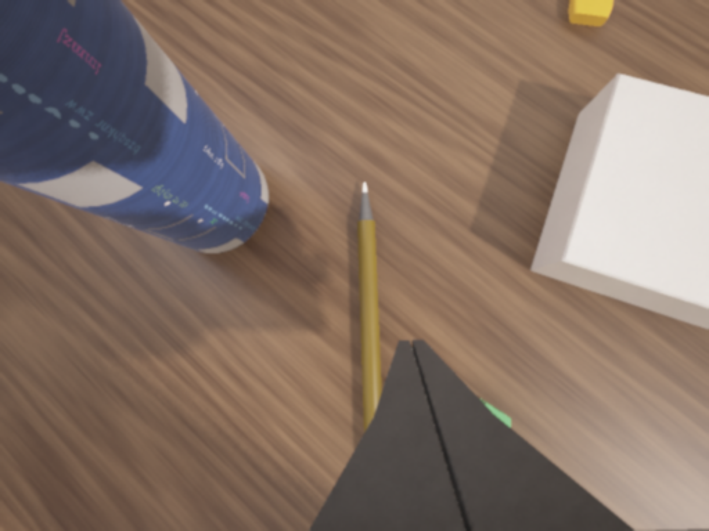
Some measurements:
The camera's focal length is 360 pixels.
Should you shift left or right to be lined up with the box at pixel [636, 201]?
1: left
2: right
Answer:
2
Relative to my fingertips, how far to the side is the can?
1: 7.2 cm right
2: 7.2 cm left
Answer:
2
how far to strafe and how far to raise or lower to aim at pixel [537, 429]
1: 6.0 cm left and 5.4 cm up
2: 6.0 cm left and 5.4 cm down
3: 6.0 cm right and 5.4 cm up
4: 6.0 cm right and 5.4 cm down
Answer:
4
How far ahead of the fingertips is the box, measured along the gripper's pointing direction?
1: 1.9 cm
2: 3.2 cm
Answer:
2
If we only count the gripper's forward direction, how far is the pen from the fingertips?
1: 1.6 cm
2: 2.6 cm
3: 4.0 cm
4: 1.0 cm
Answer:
3
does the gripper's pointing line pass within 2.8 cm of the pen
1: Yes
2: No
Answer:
1
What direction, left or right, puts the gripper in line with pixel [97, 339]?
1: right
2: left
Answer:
2
